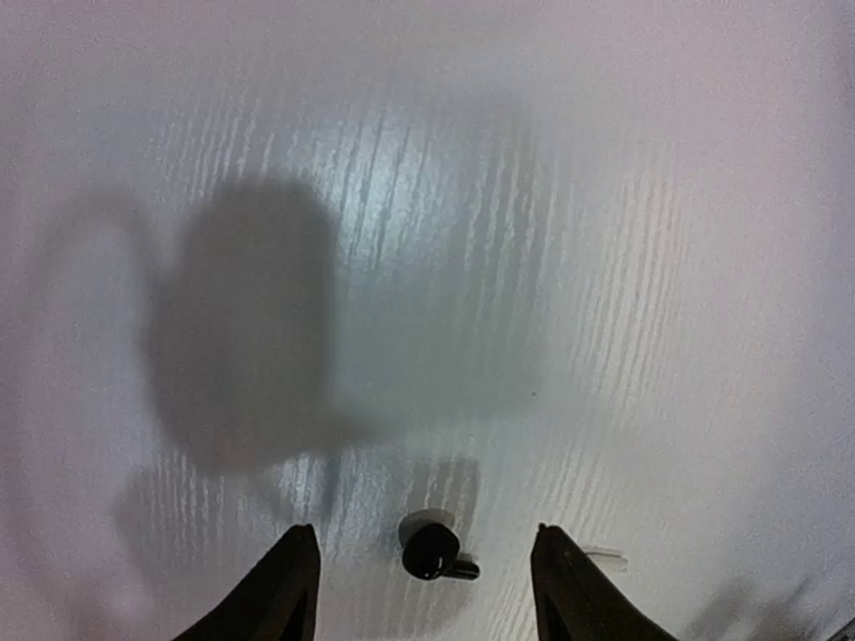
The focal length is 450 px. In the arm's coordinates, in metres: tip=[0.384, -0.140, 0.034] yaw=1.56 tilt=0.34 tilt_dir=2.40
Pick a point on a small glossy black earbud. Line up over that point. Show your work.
Small glossy black earbud: pixel (432, 550)
Going straight down, the gripper lands at: (397, 474)
Error right in the image ≈ 0.008 m
Error up in the image ≈ -0.023 m
Image right, in the arm's axes = (cos(yaw), sin(yaw)) = (cos(1.56), sin(1.56)) = (0.011, 1.000)
Image up, in the arm's axes = (-sin(yaw), cos(yaw)) = (-1.000, 0.011)
Move = error right * image right + error up * image up = 0.008 * (0.011, 1.000) + (-0.023) * (-1.000, 0.011) = (0.023, 0.008) m
Target = tip + move = (0.384, -0.140) + (0.023, 0.008) = (0.407, -0.132) m
Distance to move = sqrt(0.023^2 + 0.008^2) = 0.024 m
Lined up to begin with (within 0.02 m)? 0.024 >= 0.02, so no
